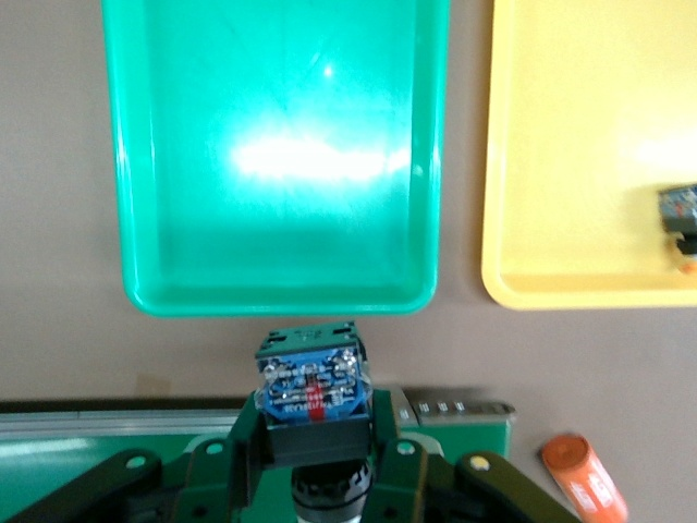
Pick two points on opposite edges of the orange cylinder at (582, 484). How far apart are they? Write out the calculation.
Physical size: about 4.5 cm
Endpoints: (565, 496), (605, 468)
Size in pixels = sqrt((605 - 565)^2 + (496 - 468)^2) = 49 px
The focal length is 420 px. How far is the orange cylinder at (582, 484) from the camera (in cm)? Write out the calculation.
Depth = focal length * physical size / size in pixels = 420 * 4.5 / 49 = 38.6 cm
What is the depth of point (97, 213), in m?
0.343
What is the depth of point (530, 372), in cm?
40.0
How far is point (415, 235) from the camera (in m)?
0.360
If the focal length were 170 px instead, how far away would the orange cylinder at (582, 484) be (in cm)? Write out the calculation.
Depth = focal length * physical size / size in pixels = 170 * 4.5 / 49 = 15.6 cm
